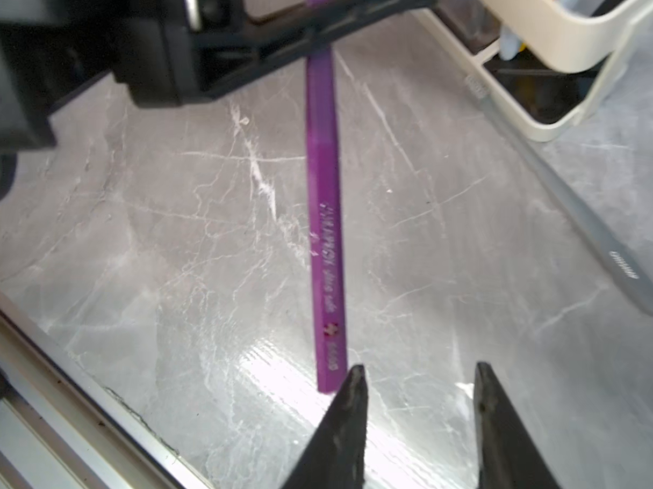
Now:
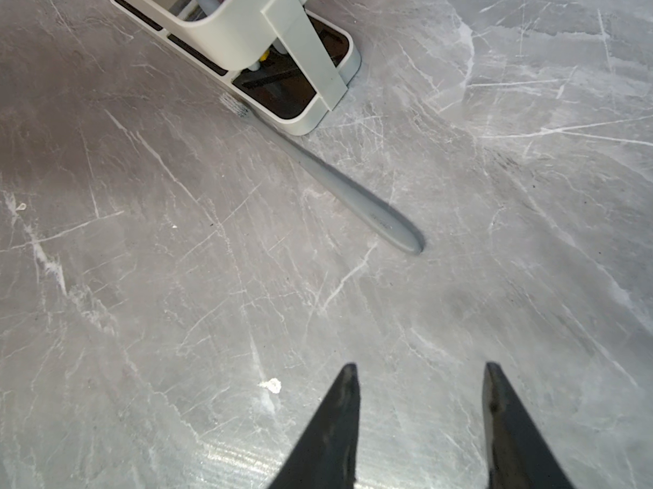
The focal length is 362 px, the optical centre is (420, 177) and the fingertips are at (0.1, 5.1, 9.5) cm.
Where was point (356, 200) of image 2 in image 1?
[595, 233]
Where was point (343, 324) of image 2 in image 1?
[556, 357]
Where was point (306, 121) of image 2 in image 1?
[554, 130]
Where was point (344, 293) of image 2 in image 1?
[562, 325]
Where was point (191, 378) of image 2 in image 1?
[386, 348]
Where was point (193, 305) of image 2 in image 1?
[398, 276]
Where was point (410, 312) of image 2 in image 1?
[635, 374]
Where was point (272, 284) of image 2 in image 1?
[484, 286]
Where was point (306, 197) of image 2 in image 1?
[534, 208]
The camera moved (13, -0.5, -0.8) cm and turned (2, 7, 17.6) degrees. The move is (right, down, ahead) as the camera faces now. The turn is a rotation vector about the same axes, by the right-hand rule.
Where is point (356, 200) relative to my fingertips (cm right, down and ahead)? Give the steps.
In image 1: (595, 233)
Lens distortion: small
Without the rotation = (595, 233) rotated by (-2, -7, -17.6) degrees = (554, 196)
Parallax in x = 554 − 356 = 198 px
Pixels from centre = 554 − 420 = 134 px
Depth = (focal length × move right − pixels from centre × move ahead) / parallax = (362 × 13 − 134 × (-0.8)) / 198 = (4706 − (-107.2)) / 198 = 4813.2 / 198 = 24.3 cm
Right of the camera = (x − centre x) × depth / focal length = (356 − 420) × 24.3 / 362 = -4.3 cm
Down from the camera = (y − centre y) × depth / focal length = (200 − 177) × 24.3 / 362 = 1.5 cm
Offset = (right, down, depth) − fingertips = (-4.3, 1.5, 24.3) − (0.1, 5.1, 9.5) = (-4.4, -3.6, 14.8) cm
Would closing now pinch that exact spot? no
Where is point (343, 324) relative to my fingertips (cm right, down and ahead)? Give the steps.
In image 1: (556, 357)
Lens distortion: small
Without the rotation = (556, 357) rotated by (-2, -7, -17.6) degrees = (558, 322)
Parallax in x = 558 − 343 = 215 px
Pixels from centre = 558 − 420 = 138 px
Depth = (focal length × move right − pixels from centre × move ahead) / parallax = (362 × 13 − 138 × (-0.8)) / 215 = (4706 − (-110.4)) / 215 = 4816.4 / 215 = 22.4 cm
Right of the camera ≈ -4.8 cm
Down from the camera ≈ 8.5 cm
Offset = (right, down, depth) − fingertips = (-4.8, 8.5, 22.4) − (0.1, 5.1, 9.5) = (-4.9, 3.4, 12.9) cm
Would closing now pinch that exact spot? no
